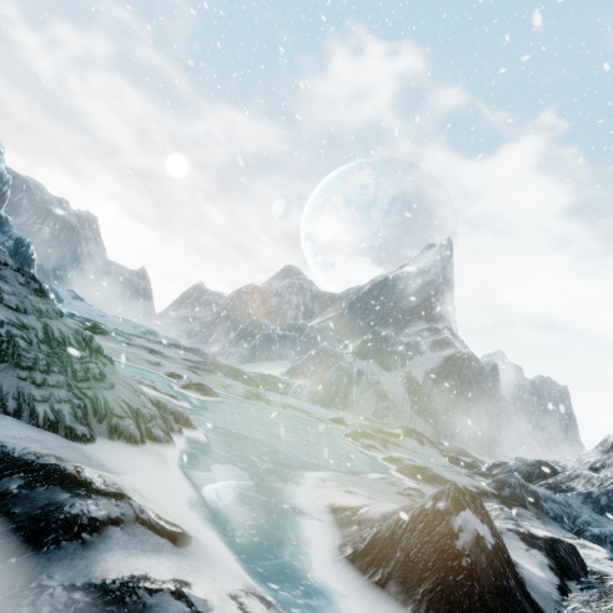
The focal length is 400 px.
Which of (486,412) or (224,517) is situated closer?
(224,517)

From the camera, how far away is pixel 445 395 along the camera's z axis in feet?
132

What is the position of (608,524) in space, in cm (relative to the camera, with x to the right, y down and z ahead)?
(430, 315, 576)

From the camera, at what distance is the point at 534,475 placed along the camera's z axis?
7.47 metres

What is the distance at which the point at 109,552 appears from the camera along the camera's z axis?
4.19 feet

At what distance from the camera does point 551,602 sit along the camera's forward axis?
6.71ft

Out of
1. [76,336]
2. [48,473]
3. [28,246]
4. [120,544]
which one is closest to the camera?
[120,544]

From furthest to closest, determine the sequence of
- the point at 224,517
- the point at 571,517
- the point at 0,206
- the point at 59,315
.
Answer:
the point at 0,206 > the point at 571,517 > the point at 59,315 > the point at 224,517

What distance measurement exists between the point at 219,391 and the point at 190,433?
7.27 meters

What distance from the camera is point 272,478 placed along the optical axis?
151 inches

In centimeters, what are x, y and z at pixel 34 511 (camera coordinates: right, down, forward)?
(-100, 76, 136)

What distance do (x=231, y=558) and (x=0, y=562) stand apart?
107 centimetres

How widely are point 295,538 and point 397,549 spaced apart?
87 centimetres

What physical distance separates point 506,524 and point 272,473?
2.13 meters

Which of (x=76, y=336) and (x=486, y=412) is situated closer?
(x=76, y=336)

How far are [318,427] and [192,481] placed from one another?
949cm

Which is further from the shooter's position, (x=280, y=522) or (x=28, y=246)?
(x=28, y=246)

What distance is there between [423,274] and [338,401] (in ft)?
127

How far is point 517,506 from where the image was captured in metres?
5.76

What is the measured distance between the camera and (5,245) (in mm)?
16827

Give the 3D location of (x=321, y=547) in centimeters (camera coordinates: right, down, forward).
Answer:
(9, 147, 234)

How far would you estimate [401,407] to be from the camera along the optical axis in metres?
37.5

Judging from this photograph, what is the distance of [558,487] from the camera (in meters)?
6.66
